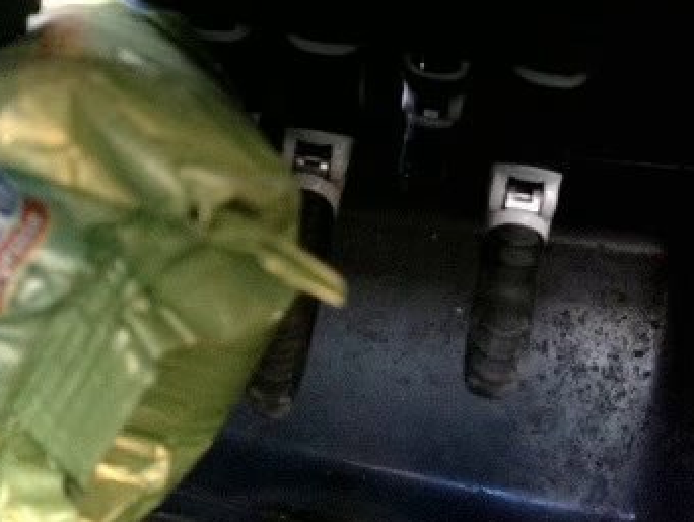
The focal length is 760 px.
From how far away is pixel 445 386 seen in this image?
0.33 meters

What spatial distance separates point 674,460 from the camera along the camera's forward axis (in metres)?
0.29

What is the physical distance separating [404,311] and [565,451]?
0.10 metres

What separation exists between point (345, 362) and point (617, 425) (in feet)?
0.41

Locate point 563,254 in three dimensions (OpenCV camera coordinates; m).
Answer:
(0.098, -0.002, 0.336)

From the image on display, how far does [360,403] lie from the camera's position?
1.128 ft

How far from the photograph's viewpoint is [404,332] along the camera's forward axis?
34.8 centimetres

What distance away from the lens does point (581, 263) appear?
1.090 ft

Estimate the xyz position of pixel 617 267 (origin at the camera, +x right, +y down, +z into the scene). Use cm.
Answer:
(12.1, 0.3, 32.6)

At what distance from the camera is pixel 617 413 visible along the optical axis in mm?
306

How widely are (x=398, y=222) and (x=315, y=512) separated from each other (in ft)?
0.46

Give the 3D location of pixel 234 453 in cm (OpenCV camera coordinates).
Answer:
(-5.4, 9.1, 35.1)

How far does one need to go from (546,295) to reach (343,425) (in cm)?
11.0

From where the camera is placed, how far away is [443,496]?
0.32 metres

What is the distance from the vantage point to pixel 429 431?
1.082 feet

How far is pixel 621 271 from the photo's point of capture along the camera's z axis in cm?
32.5
